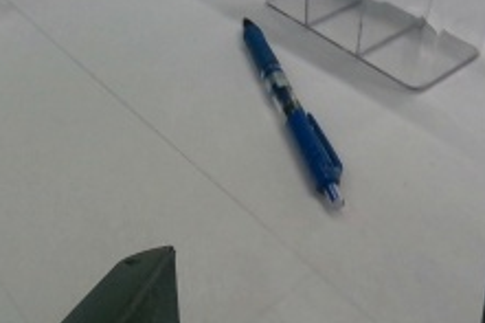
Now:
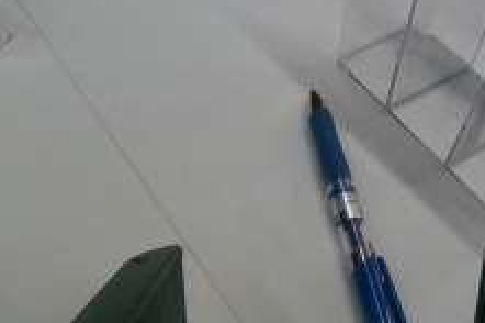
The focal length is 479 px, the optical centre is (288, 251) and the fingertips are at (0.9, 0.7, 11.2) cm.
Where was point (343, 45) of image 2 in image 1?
out of view
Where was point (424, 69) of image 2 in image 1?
out of view
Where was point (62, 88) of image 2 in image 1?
[36, 39]
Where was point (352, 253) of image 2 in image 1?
[283, 108]
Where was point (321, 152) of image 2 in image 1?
[254, 54]
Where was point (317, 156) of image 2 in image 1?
[252, 58]
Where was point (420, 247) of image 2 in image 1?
[342, 107]
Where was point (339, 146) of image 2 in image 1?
[267, 46]
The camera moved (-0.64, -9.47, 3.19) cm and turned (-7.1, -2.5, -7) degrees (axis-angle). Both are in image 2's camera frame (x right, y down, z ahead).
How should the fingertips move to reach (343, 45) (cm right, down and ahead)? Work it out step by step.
Same point in image 1: out of view, so can't triangulate
Depth by eye ≈ 23.5 cm
Right of the camera = (x − centre x) × depth / focal length = (343 − 288) × 23.5 / 479 = 2.7 cm
Down from the camera = (y − centre y) × depth / focal length = (45 − 251) × 23.5 / 479 = -10.1 cm
Offset = (right, down, depth) − fingertips = (2.7, -10.1, 23.5) − (0.9, 0.7, 11.2) = (1.8, -10.8, 12.3) cm
Between the fingers? no
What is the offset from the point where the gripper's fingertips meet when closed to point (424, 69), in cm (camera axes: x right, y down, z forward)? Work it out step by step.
Same point in image 1: out of view, so can't triangulate
Depth by eye ≈ 21.1 cm
Right of the camera = (x − centre x) × depth / focal length = (424 − 288) × 21.1 / 479 = 6.0 cm
Down from the camera = (y − centre y) × depth / focal length = (69 − 251) × 21.1 / 479 = -8.0 cm
Offset = (right, down, depth) − fingertips = (6.0, -8.0, 21.1) − (0.9, 0.7, 11.2) = (5.1, -8.7, 9.9) cm
Between the fingers? no
